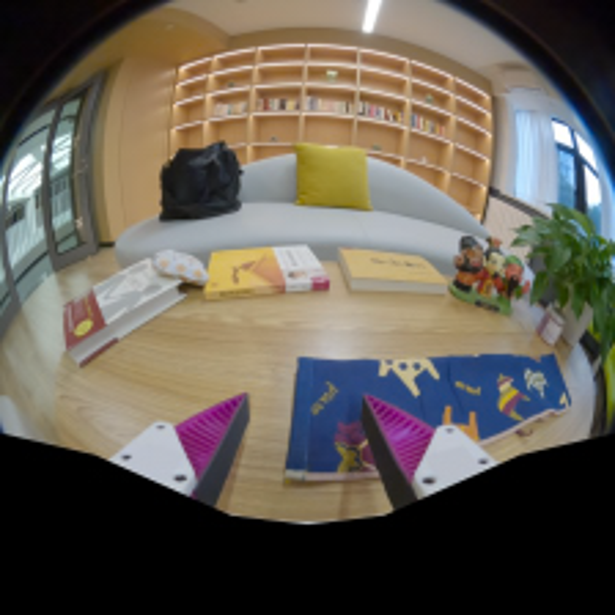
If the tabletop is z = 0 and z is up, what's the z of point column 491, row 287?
About 36 millimetres
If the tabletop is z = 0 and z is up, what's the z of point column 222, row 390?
About 0 millimetres
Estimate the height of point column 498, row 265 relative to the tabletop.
About 92 millimetres
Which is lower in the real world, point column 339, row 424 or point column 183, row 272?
Point column 339, row 424
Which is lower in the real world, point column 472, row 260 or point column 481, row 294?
Point column 481, row 294
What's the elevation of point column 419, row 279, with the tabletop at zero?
About 24 millimetres
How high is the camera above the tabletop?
About 207 millimetres
